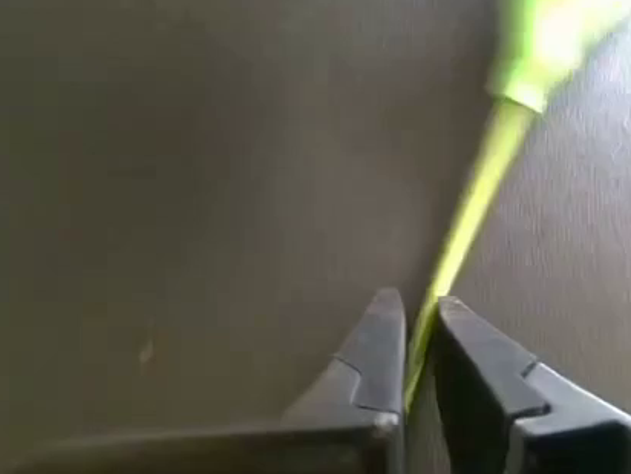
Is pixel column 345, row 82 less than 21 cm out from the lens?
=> yes
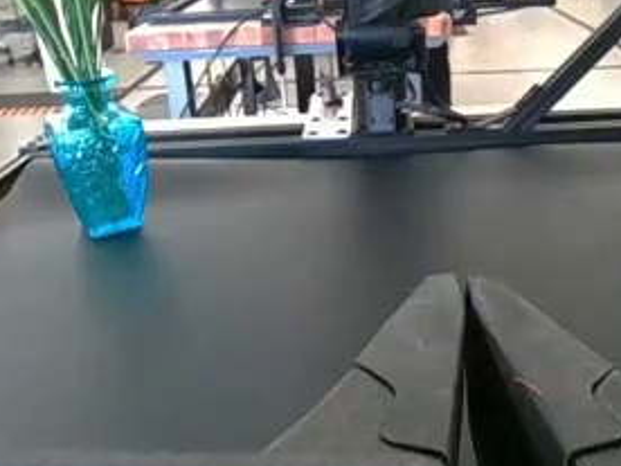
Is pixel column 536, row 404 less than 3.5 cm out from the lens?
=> no
